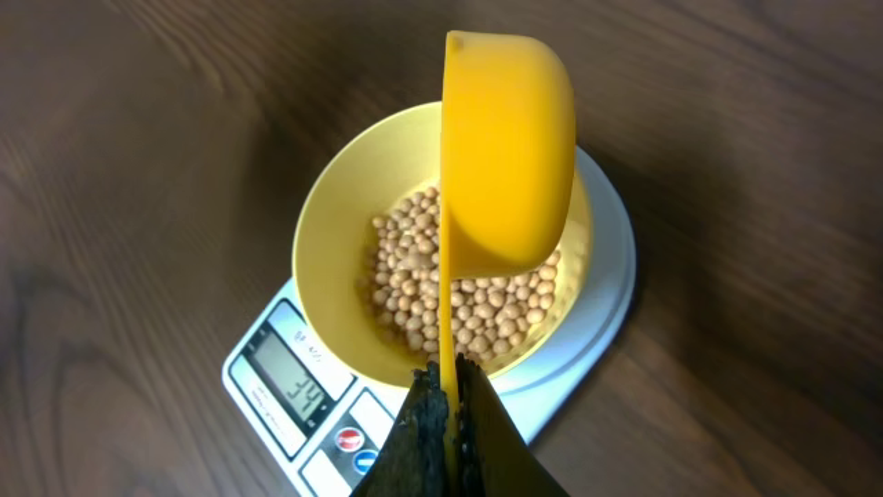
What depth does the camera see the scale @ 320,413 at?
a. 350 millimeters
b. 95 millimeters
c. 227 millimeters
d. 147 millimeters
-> c
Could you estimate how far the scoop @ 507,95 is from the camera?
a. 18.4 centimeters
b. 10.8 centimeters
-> b
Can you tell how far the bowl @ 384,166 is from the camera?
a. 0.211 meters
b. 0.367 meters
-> a
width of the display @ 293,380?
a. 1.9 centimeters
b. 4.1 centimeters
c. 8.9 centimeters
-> a
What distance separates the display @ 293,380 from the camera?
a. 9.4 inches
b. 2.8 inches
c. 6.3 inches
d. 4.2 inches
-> a
